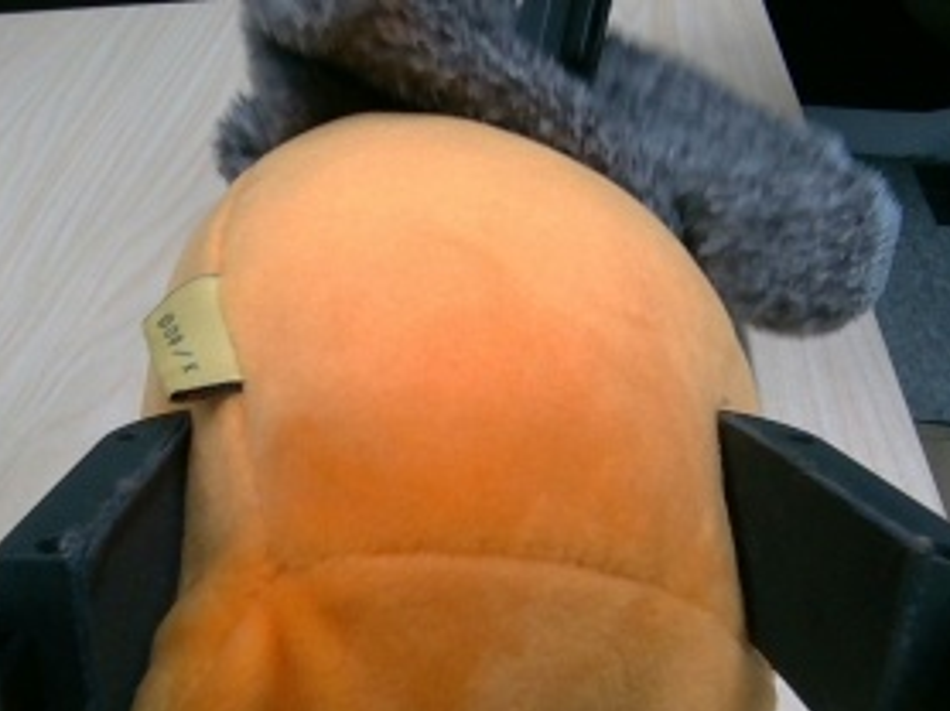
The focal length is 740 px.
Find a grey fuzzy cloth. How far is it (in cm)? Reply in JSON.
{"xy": [780, 213], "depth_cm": 15.6}
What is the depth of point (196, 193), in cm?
31.3
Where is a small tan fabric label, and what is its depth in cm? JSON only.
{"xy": [186, 333], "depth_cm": 8.9}
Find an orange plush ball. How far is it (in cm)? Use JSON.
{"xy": [452, 647], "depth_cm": 6.8}
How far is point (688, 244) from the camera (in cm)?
16.2
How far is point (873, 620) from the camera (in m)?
0.064
